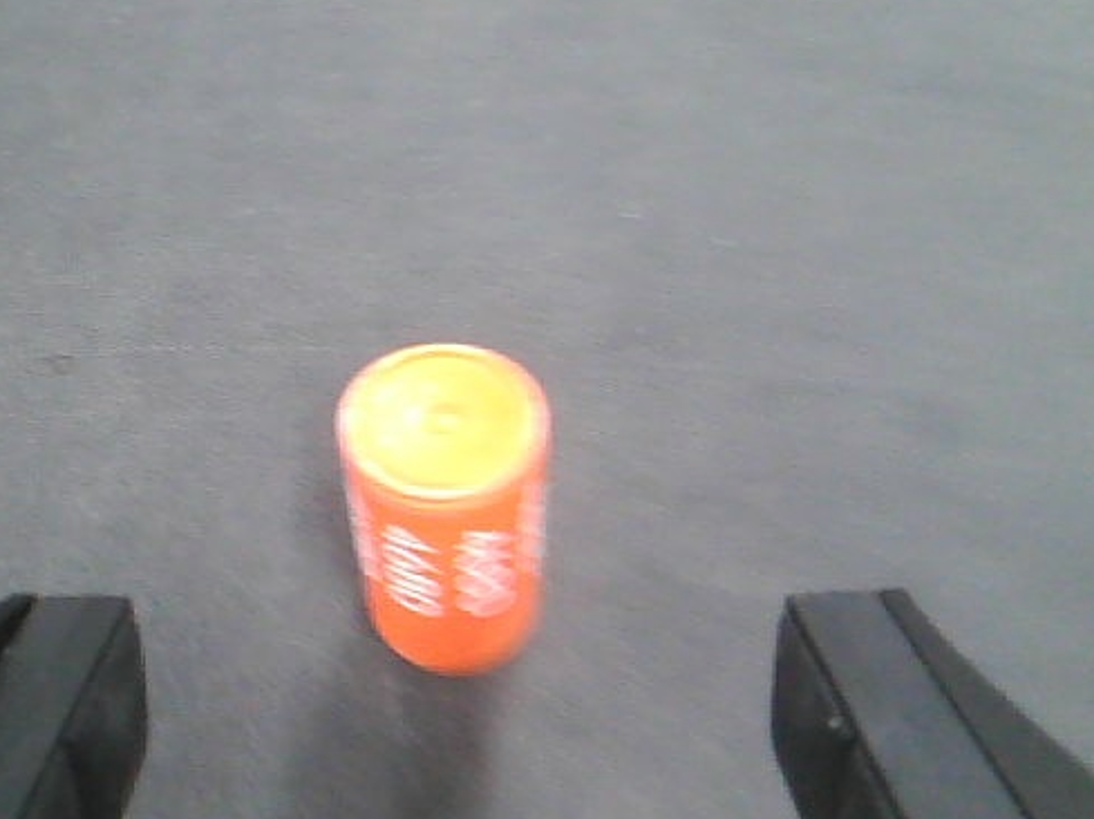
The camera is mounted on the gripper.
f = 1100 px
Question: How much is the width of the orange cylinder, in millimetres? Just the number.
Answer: 46

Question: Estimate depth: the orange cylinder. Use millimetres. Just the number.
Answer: 248

